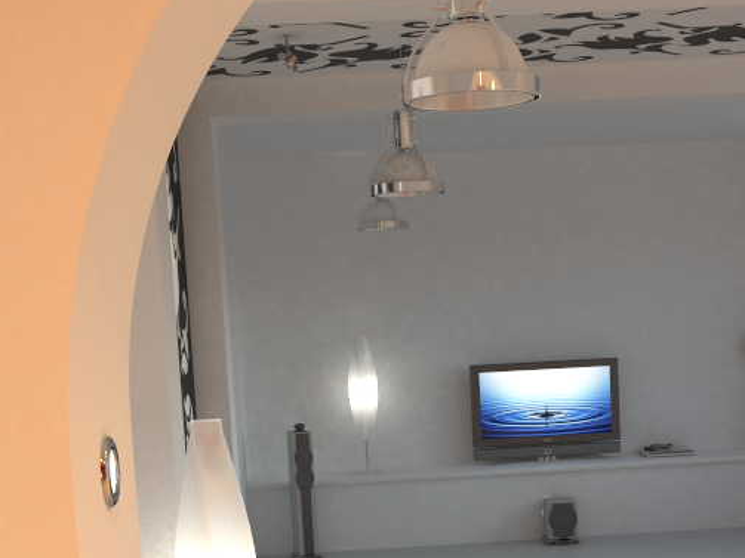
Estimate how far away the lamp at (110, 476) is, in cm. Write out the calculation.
Endpoints: (109, 436), (109, 507)
Real size ≈ 10.2 cm
Apparent size = 507 - 436 = 71 px
Focal length ≈ 1310 px
Depth = focal length * real size / apparent size = 1310 * 10.2 / 71 = 188.2 cm
